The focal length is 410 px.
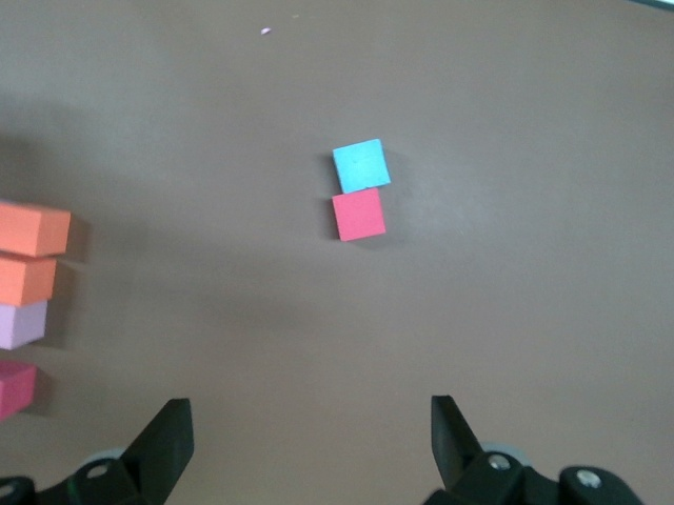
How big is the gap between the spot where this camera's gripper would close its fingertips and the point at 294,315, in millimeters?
441

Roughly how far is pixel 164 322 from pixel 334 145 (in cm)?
35.9

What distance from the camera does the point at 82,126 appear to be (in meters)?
0.57

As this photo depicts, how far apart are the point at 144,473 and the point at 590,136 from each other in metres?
0.66

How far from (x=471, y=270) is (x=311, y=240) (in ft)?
0.78

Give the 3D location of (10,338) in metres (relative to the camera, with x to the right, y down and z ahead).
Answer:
(-0.437, 0.112, 0.535)

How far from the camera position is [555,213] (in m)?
0.58

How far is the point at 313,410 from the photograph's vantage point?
2.014 feet

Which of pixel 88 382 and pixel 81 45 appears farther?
pixel 88 382

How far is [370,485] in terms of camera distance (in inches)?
24.58

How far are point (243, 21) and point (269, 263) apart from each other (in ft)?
1.11

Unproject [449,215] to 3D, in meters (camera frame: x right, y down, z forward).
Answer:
(0.157, -0.056, 0.585)

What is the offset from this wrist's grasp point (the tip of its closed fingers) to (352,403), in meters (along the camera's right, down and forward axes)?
(0.030, 0.165, 0.449)

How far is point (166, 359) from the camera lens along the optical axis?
1.992ft

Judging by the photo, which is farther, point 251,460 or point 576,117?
point 251,460

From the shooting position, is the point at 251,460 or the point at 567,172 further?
the point at 251,460

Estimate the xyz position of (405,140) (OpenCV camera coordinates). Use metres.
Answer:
(0.094, -0.161, 0.575)

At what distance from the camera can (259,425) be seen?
2.023ft

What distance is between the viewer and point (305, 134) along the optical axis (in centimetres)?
57.5

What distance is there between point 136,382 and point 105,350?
6.6cm

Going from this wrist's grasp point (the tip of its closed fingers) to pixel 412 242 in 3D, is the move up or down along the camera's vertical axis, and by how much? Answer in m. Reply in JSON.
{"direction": "up", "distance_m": 0.077}

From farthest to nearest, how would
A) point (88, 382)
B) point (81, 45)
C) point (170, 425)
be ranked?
point (88, 382), point (81, 45), point (170, 425)

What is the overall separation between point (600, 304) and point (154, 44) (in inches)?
29.22

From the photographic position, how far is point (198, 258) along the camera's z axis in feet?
1.95

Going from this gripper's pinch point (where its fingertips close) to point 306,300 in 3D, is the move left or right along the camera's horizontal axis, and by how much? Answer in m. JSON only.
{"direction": "left", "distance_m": 0.037}

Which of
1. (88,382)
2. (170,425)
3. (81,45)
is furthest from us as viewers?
(88,382)

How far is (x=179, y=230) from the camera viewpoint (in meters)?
0.59
